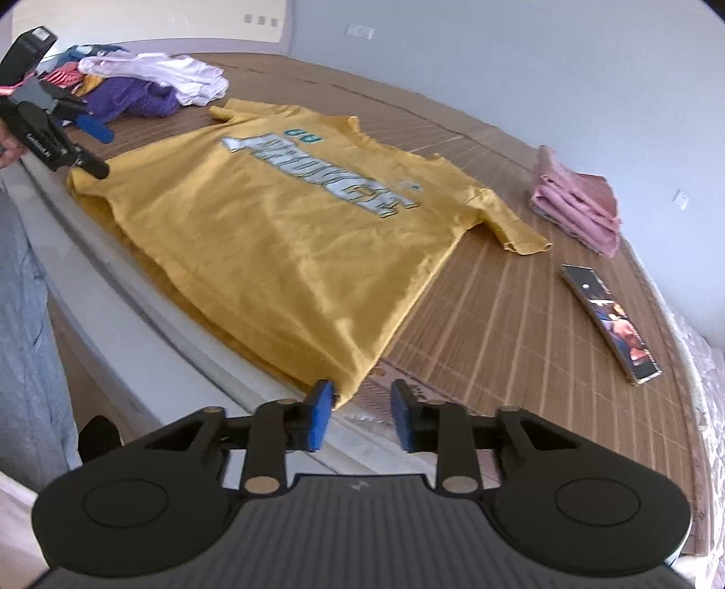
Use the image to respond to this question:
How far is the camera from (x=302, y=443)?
86mm

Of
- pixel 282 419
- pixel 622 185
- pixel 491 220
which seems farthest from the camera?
pixel 622 185

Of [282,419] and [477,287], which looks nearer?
[282,419]

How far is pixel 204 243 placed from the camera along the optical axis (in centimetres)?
22.5

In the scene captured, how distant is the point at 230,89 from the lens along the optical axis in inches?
24.07

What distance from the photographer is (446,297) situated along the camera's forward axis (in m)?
0.25

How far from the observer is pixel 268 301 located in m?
0.20

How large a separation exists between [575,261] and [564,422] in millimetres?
277

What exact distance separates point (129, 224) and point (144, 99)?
1.169ft

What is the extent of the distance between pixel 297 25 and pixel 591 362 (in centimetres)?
232.2

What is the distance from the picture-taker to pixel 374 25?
142.6 cm

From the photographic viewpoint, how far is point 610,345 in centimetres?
26.1

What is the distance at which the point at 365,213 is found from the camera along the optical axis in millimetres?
307

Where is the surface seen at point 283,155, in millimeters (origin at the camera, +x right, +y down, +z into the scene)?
(-90, -175, 364)

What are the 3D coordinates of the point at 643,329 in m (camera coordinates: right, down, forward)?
(0.365, 0.034, 0.315)

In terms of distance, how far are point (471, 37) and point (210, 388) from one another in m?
1.93

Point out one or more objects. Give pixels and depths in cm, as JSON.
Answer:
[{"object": "yellow T-shirt", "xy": [281, 236], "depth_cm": 24.9}]
